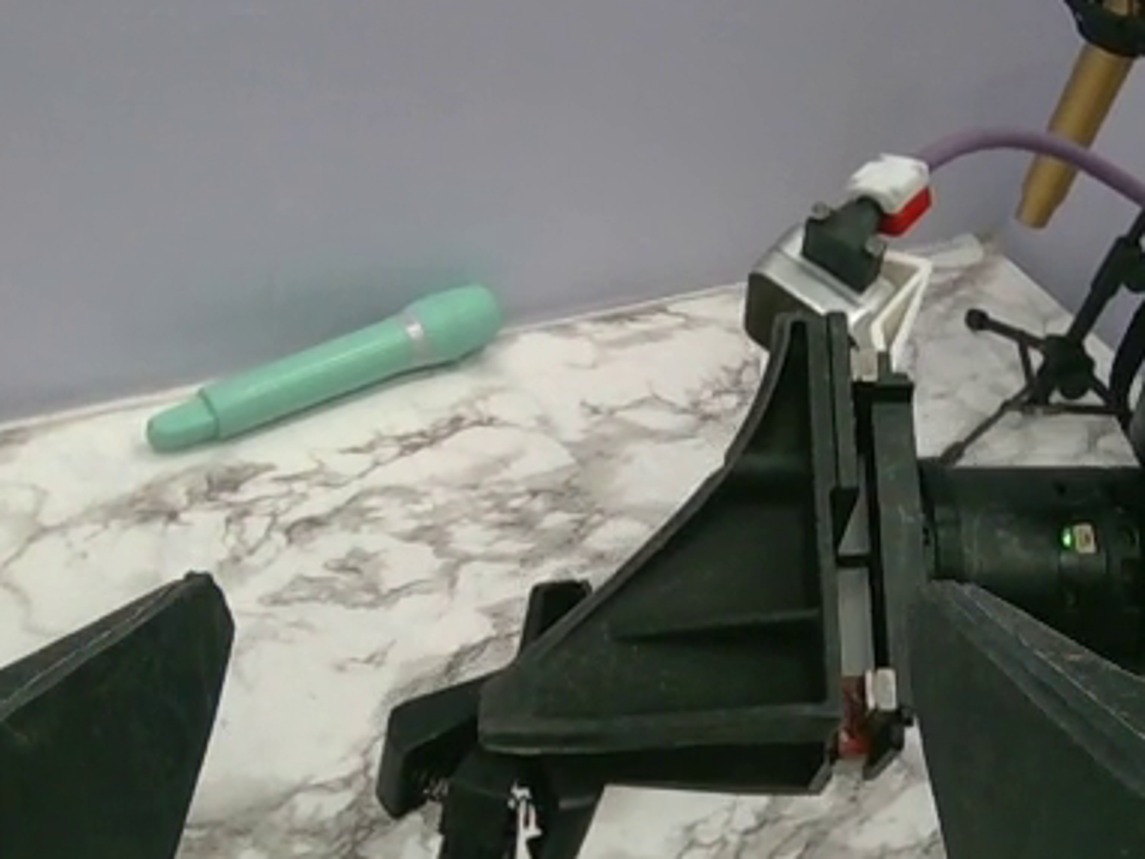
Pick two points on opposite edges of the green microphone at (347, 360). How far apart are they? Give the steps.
True size: about 23.1 cm
Opposite edges: (147, 429), (497, 309)
Size in pixels = sqrt((497 - 147)^2 + (429 - 309)^2) = 370 px
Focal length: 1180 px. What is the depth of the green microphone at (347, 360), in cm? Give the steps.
Distance = focal length * true size / size in pixels = 1180 * 23.1 / 370 = 73.7 cm
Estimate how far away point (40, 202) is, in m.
0.603
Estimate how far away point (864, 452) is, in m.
0.284
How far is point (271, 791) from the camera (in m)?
0.550
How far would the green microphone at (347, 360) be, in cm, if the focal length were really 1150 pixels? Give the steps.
Distance = focal length * true size / size in pixels = 1150 * 23.1 / 370 = 71.8 cm
